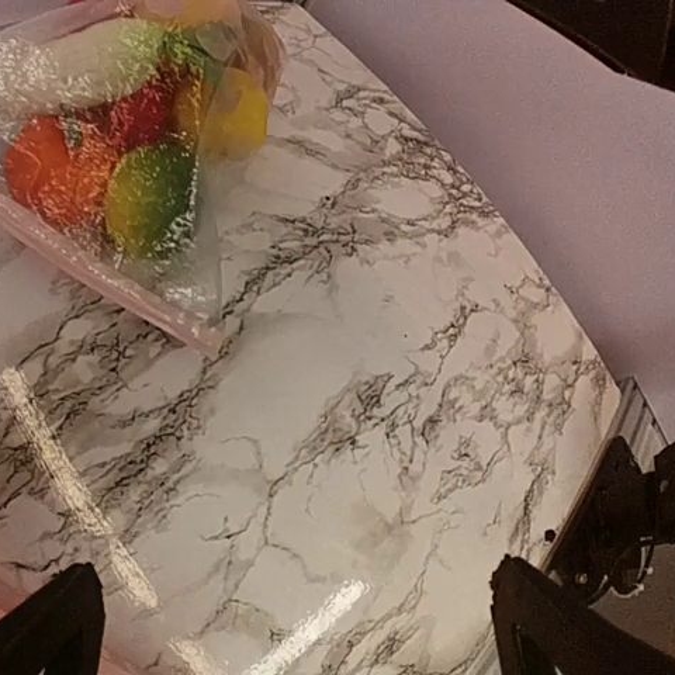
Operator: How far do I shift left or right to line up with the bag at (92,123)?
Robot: Left by 12.8 cm
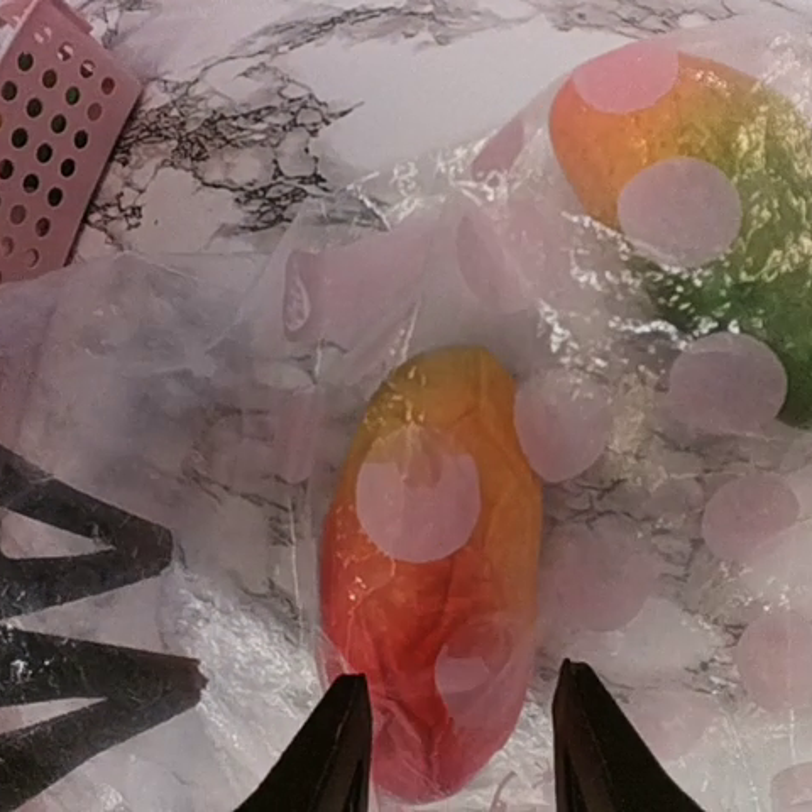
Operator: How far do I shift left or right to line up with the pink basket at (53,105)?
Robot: Left by 17.5 cm
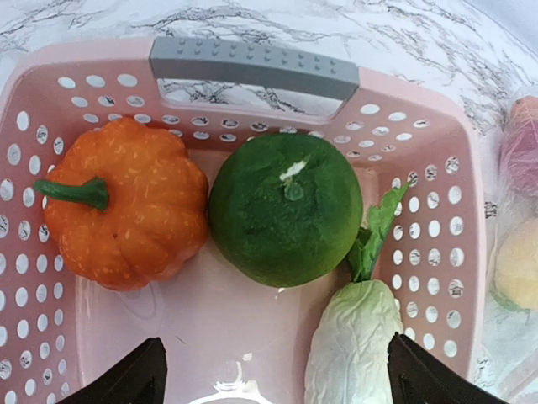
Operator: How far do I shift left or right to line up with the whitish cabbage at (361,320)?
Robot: Right by 4.2 cm
